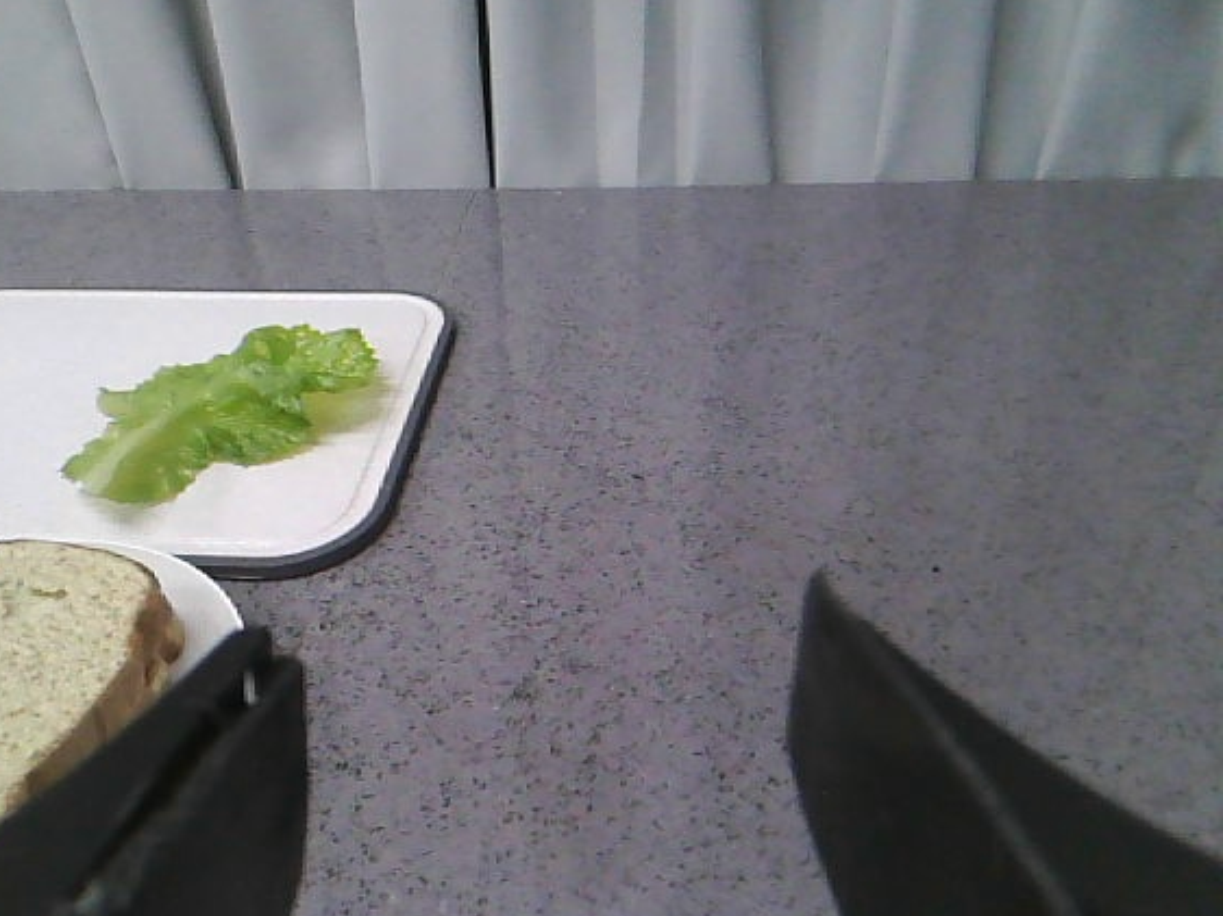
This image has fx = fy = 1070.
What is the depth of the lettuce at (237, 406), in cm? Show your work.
Physical span ~ 14.9 cm
Endpoints: (65, 474), (373, 353)
Span in the image = sqrt((373 - 65)**2 + (474 - 353)**2) = 331 px
Distance from the camera = focal length * physical span / span in the image = 1070 * 14.9 / 331 = 48.2 cm
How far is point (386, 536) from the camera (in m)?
0.448
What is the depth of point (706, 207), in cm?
73.4
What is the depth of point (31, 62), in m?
0.768
